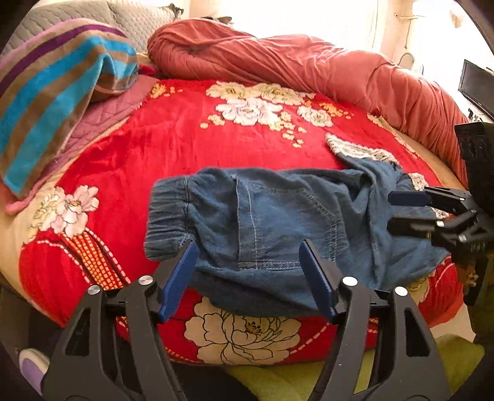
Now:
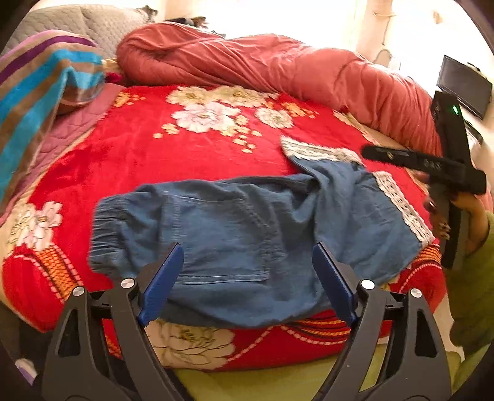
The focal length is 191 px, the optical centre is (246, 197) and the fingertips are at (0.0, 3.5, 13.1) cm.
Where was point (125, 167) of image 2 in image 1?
[172, 153]
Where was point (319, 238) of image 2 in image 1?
[374, 229]
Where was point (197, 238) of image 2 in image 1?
[270, 224]
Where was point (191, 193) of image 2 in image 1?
[255, 180]
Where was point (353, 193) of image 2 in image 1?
[395, 190]
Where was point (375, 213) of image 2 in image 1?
[413, 211]
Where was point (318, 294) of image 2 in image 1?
[379, 280]
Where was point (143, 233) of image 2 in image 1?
[214, 217]
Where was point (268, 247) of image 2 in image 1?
[334, 235]
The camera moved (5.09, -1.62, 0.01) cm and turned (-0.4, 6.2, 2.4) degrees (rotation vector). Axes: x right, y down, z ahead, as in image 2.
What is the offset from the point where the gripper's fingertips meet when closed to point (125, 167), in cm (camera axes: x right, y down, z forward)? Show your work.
Same point in image 1: (172, 153)
Lens distortion: too large to triangulate
Estimated depth ≈ 26.9 cm
Right of the camera ≈ -20.2 cm
Down from the camera ≈ -5.0 cm
From the fingertips = (right, down, depth) − fingertips = (-20.2, -5.0, 26.9) − (0.0, 3.5, 13.1) = (-20.2, -8.5, 13.8) cm
Between the fingers? no
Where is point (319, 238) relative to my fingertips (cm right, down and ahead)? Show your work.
Same point in image 1: (374, 229)
Lens distortion: too large to triangulate
Estimated depth ≈ 20.9 cm
Right of the camera ≈ 8.6 cm
Down from the camera ≈ 4.9 cm
From the fingertips = (right, down, depth) − fingertips = (8.6, 4.9, 20.9) − (0.0, 3.5, 13.1) = (8.6, 1.4, 7.8) cm
Between the fingers? no
